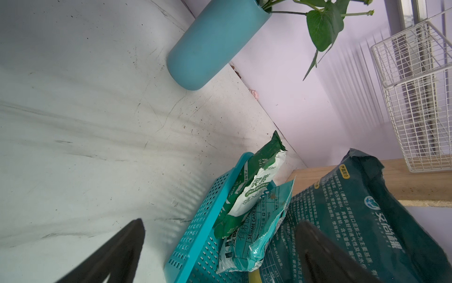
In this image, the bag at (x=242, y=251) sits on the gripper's right.
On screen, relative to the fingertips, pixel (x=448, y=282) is lower.
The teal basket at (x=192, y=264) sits 0.138 m from the gripper's fingertips.
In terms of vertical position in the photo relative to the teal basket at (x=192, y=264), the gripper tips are further up.
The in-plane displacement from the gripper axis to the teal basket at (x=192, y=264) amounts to 0.036 m left and 0.125 m down.
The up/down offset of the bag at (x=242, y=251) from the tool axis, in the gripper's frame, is 0.176 m down.
